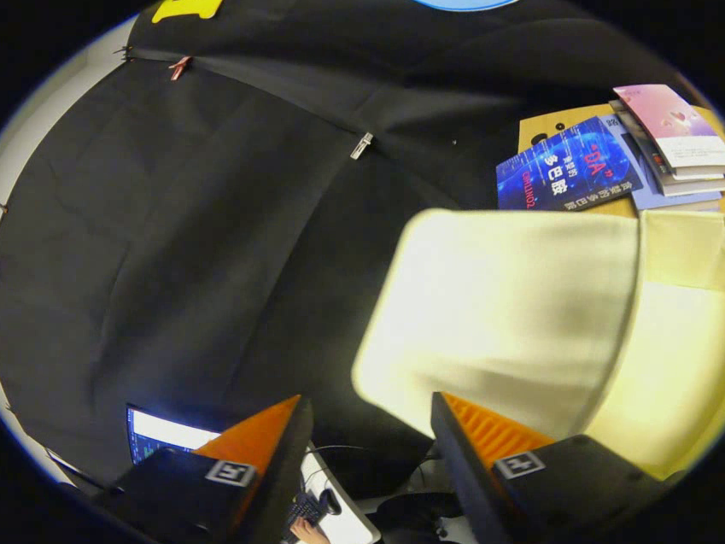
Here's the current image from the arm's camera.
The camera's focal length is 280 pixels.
Prompt: Say how far the spot at <381, 77> is from the spot at <192, 196>. Use inches. A rough figure will do.
Response: 23 in

Prompt: Work out which of the spot at <203, 433> and the spot at <421, 158> is closer to the camera.
Response: the spot at <203, 433>

Prompt: Where in the image can you see any table?
Response: <542, 125>

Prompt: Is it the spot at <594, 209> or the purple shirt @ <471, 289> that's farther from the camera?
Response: purple shirt not found

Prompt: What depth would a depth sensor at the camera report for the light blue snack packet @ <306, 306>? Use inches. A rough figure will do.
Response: no light blue snack packet in this image

